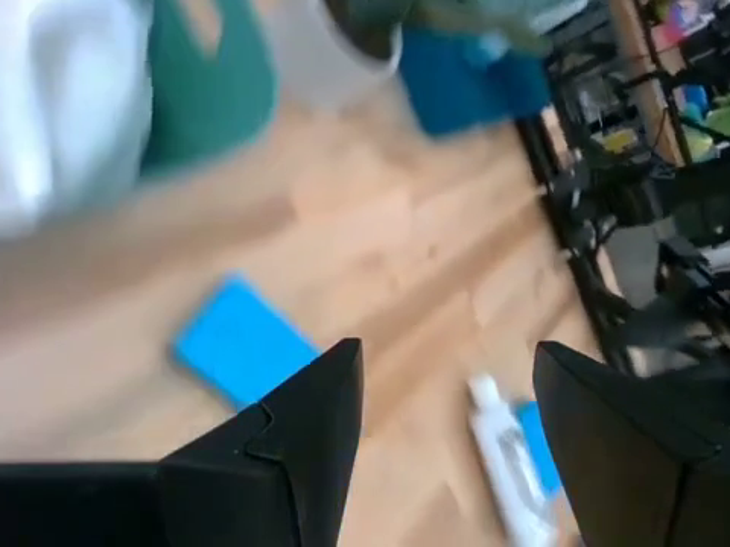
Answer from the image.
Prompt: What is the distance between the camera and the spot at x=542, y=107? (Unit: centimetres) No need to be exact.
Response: Maybe 69 centimetres.

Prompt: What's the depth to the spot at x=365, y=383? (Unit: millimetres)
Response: I'd estimate 410 millimetres.

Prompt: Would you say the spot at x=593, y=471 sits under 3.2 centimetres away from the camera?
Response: No

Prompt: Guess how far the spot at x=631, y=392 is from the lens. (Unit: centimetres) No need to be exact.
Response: I'd say 7 centimetres.

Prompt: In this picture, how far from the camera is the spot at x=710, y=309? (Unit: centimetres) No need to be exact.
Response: Estimated at 32 centimetres.

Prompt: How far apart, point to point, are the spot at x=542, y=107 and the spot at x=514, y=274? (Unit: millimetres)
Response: Roughly 256 millimetres.

